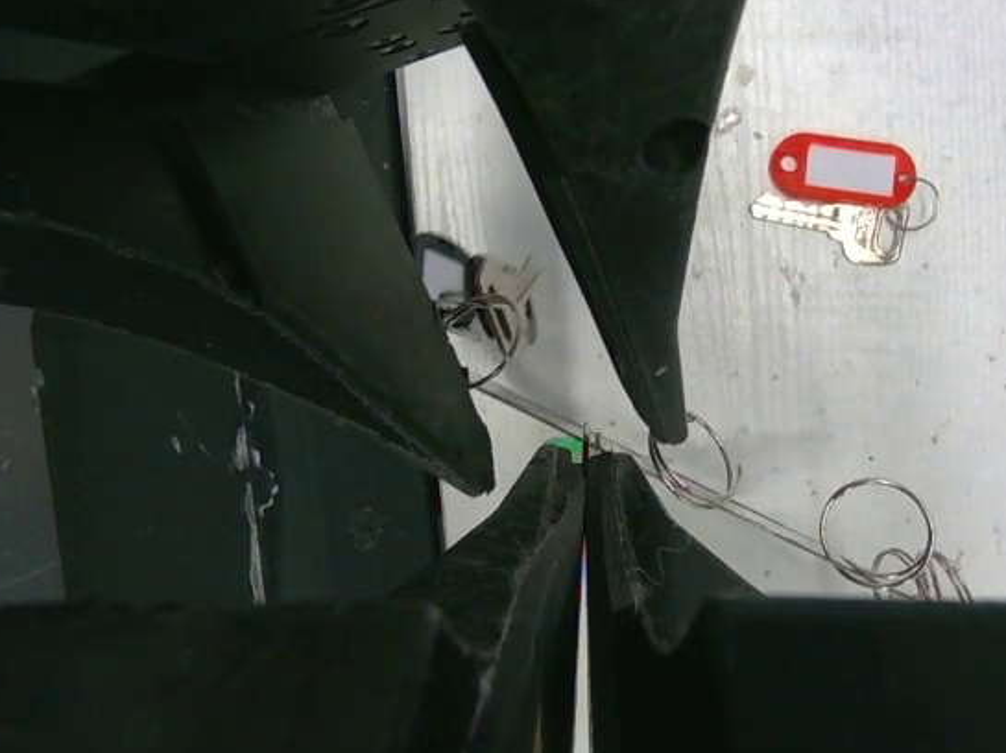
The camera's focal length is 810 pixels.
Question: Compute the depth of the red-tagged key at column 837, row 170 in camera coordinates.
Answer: Close to 0.271 metres.

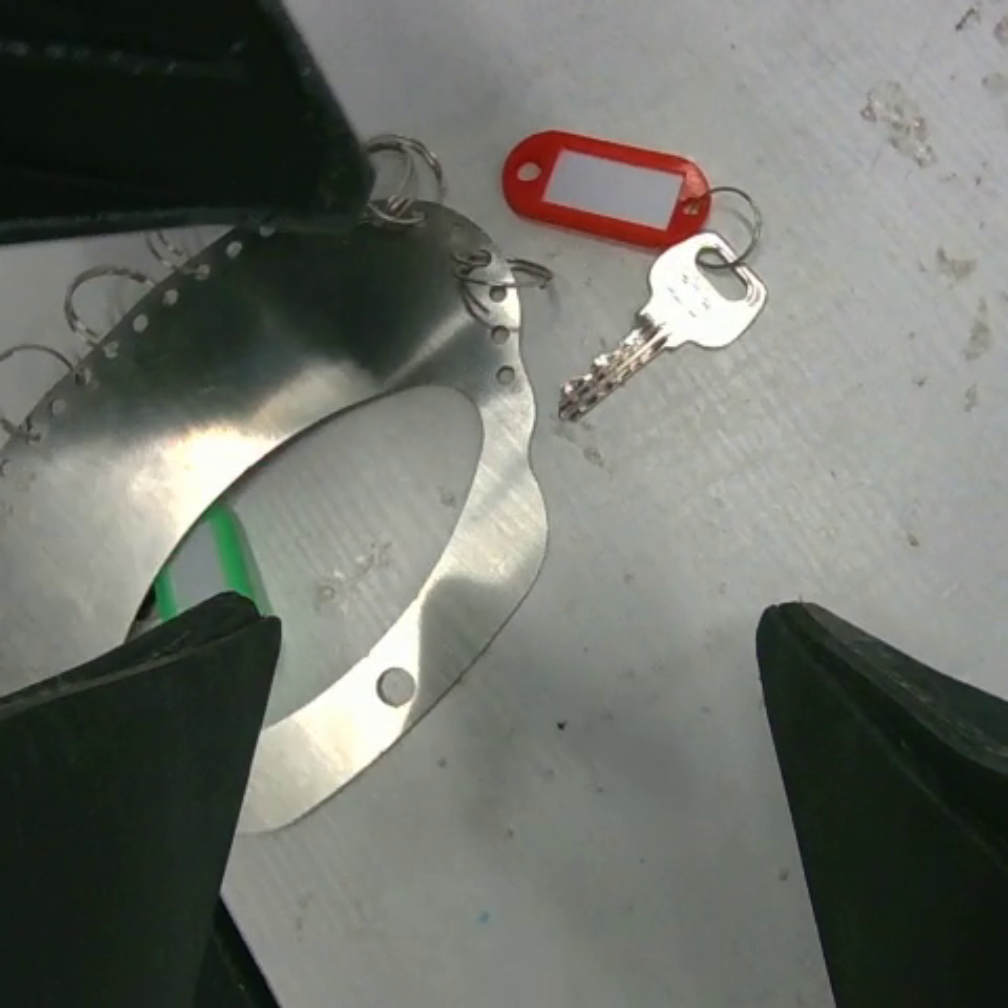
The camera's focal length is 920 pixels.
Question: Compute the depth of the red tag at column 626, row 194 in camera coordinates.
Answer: Close to 0.209 metres.

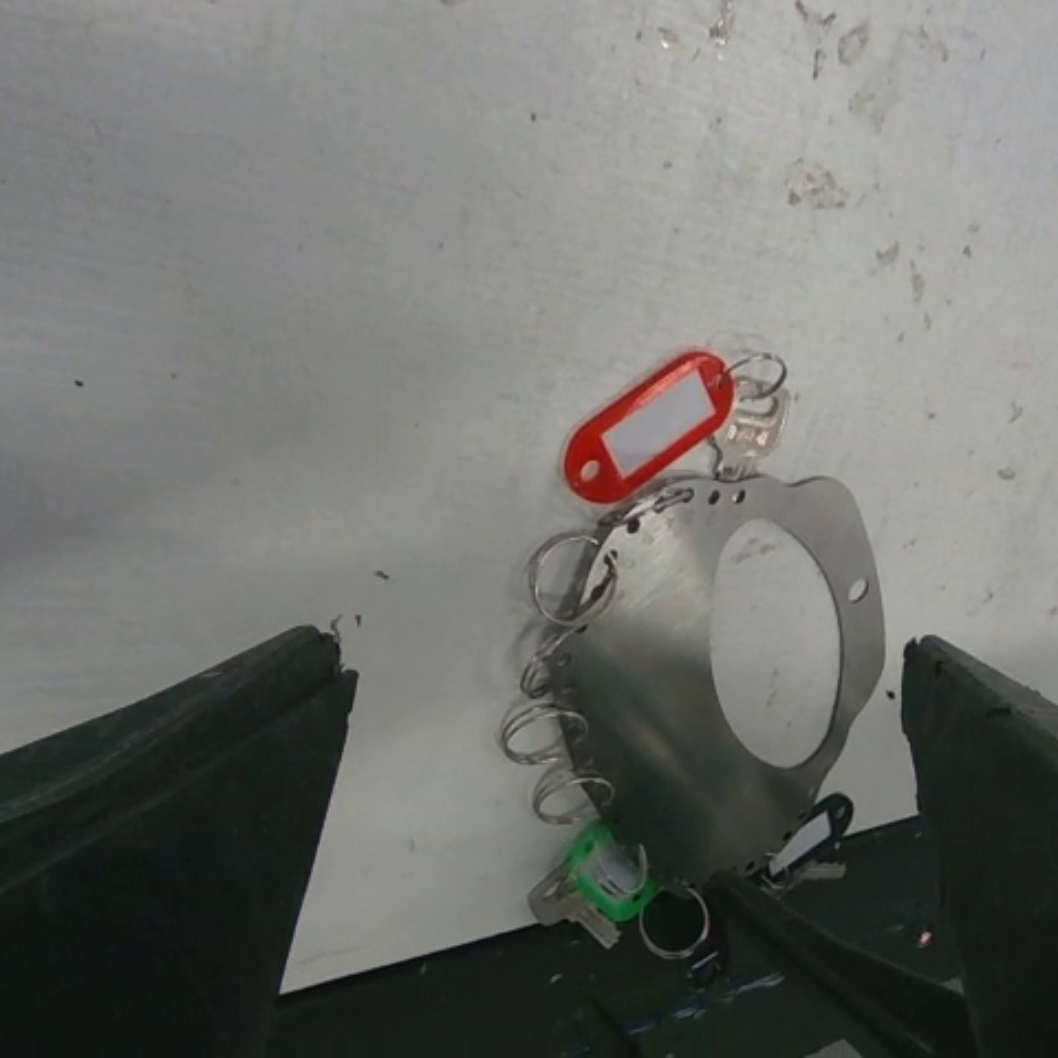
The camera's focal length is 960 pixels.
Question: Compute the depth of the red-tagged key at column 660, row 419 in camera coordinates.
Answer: Close to 0.234 metres.

